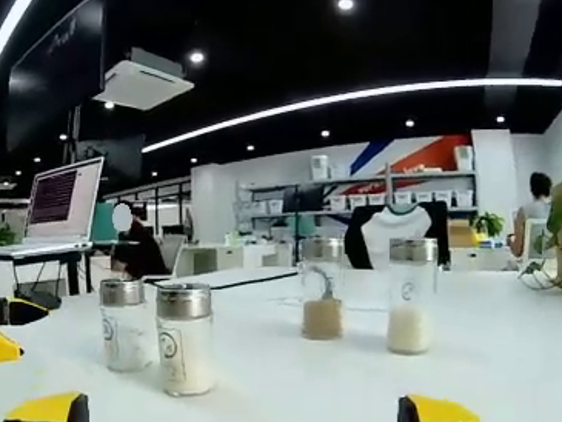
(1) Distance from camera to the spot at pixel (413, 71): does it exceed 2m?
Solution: Yes
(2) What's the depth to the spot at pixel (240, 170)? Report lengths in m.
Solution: ~5.896m
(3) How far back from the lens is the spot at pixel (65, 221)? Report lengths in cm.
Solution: ~76.0cm
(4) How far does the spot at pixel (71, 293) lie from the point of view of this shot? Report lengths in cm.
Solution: ~81.4cm
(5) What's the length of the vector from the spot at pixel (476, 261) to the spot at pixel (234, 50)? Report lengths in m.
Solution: ~3.127m
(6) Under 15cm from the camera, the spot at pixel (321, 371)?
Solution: No
